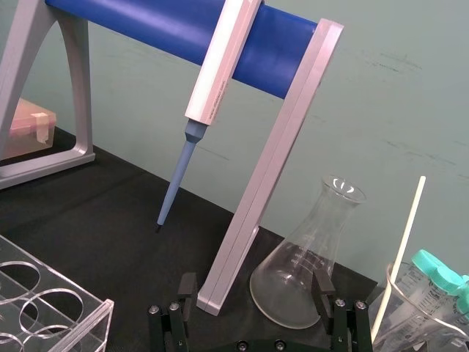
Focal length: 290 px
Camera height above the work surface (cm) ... 23.4
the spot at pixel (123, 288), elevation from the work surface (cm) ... 0.0
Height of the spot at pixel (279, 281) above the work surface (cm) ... 4.6
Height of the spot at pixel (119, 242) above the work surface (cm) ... 0.0
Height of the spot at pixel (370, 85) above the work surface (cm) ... 24.0
